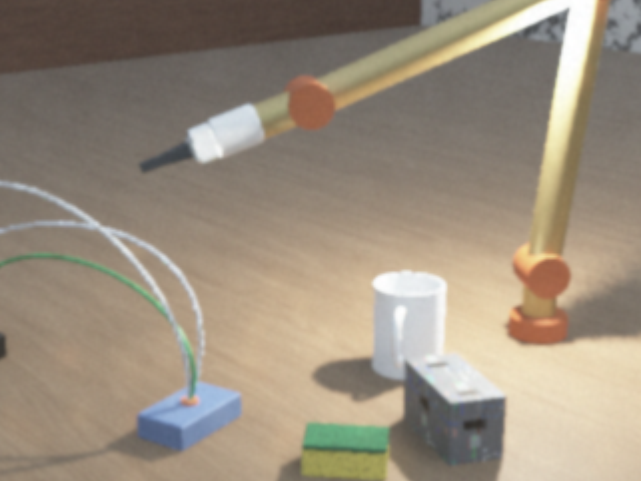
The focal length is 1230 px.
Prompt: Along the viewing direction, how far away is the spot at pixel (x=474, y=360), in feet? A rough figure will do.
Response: 5

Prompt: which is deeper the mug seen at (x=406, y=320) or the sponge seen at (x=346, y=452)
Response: mug

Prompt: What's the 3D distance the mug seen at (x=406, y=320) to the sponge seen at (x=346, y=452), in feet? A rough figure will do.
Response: 1

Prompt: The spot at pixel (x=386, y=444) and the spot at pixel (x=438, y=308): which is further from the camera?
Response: spot at pixel (x=438, y=308)

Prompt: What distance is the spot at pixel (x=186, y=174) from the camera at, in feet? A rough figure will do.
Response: 9

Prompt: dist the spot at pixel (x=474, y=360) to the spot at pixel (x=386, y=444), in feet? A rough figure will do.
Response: 1

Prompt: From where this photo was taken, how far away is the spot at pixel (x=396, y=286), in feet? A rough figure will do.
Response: 5

